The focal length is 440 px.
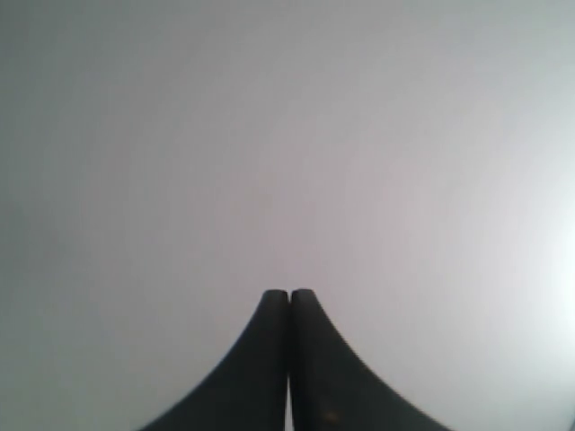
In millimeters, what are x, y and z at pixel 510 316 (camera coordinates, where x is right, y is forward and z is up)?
(342, 681, -181)

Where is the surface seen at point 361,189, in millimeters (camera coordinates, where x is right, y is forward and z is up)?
(111, 650, 13)

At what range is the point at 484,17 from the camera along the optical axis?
2.093 ft

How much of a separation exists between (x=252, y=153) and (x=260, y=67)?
122 mm

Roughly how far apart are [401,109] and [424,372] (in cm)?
39.6

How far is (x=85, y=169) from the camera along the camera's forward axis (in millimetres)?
614

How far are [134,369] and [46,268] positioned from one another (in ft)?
0.613

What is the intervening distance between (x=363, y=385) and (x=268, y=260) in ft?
1.895

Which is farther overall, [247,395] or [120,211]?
[120,211]

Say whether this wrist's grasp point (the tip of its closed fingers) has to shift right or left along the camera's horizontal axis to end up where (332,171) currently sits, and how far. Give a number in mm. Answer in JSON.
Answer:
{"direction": "right", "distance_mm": 67}

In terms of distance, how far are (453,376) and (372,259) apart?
0.222m

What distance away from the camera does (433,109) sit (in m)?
0.647

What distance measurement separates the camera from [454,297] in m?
0.672

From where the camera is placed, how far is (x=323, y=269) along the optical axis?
2.144 feet

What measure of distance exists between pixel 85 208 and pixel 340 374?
611mm

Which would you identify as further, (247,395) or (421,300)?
(421,300)

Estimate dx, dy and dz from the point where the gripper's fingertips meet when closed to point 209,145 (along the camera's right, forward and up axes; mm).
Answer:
(-110, 508, 107)

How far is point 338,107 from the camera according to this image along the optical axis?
2.106ft

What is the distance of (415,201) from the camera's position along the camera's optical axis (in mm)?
656

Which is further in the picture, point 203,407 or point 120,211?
point 120,211

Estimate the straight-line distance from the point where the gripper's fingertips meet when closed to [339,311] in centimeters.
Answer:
56.1

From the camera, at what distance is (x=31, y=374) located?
62.0cm

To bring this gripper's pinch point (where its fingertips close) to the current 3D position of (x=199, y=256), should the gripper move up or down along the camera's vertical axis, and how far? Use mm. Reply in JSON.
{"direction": "down", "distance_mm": 51}

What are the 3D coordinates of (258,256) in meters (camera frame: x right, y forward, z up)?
(-0.040, 0.644, -0.086)

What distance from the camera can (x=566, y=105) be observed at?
66.2 cm
